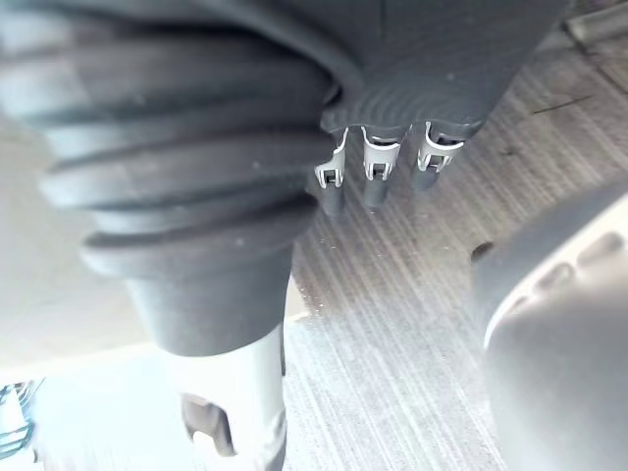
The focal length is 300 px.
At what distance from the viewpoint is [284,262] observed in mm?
77

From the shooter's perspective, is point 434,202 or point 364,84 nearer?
point 364,84

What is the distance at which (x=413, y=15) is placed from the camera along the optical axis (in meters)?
0.059

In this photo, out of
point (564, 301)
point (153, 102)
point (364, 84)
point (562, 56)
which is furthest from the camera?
point (562, 56)

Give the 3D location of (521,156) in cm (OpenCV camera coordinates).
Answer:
(37.7, -15.9, 52.4)

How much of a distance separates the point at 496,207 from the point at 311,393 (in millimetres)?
575

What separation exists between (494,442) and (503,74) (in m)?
0.690

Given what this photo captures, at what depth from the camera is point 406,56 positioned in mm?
66

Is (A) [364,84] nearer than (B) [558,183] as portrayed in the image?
Yes

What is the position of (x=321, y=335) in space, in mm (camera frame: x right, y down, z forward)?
(36, 211, 715)

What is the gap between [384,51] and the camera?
0.207 ft

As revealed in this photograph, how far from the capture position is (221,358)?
8.6 cm

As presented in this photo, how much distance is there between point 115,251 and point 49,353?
13.70 inches

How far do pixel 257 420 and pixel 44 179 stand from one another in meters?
0.089

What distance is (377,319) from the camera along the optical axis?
0.652m

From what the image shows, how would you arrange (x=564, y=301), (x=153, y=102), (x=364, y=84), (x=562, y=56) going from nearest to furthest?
(x=153, y=102)
(x=364, y=84)
(x=564, y=301)
(x=562, y=56)

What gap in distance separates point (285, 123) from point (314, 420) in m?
0.803

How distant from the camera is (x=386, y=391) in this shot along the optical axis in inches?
25.41

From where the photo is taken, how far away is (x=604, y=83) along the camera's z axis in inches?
18.65

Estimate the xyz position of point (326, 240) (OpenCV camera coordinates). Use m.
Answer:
(0.047, -0.014, 0.706)

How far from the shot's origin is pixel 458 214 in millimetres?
573

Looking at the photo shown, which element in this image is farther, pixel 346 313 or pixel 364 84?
pixel 346 313

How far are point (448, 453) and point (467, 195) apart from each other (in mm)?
506
